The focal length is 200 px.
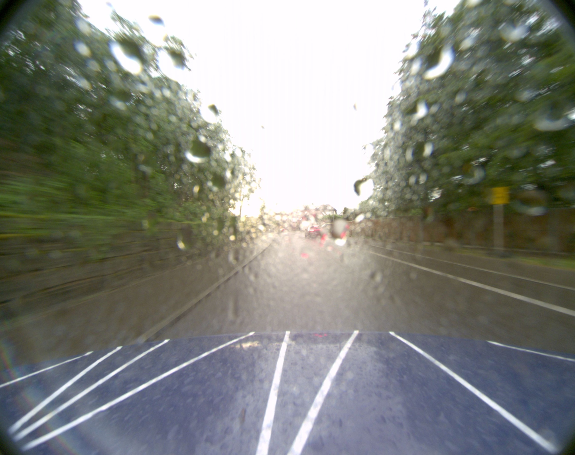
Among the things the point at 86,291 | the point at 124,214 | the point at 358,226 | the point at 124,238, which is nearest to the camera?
the point at 86,291

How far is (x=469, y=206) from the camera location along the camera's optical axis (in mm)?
9101

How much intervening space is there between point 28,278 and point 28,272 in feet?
0.36

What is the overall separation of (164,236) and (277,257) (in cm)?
557

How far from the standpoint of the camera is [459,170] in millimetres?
9092

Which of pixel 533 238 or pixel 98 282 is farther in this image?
pixel 533 238

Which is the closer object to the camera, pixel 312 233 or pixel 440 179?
pixel 440 179

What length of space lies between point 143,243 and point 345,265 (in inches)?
288

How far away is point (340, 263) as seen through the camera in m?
8.64

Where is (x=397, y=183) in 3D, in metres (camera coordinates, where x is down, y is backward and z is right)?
(-2.81, -12.40, 6.71)

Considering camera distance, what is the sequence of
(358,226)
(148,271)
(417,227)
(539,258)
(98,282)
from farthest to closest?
(358,226), (417,227), (539,258), (148,271), (98,282)

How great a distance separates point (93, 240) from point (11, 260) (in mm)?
1421

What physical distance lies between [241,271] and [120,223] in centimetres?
389

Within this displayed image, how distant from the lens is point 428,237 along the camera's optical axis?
12.4m

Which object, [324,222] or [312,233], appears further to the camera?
[324,222]

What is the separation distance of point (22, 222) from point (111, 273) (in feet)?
6.10

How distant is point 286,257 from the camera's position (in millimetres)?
11170

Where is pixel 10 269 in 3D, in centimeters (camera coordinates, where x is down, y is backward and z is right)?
(67, -342, -471)

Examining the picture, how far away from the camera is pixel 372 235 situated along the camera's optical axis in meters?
19.7

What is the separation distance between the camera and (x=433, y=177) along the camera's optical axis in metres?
10.7

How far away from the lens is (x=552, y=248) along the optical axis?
823cm

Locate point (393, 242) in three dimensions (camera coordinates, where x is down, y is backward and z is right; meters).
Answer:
(0.93, -14.32, 7.47)

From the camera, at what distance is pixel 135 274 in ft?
19.0
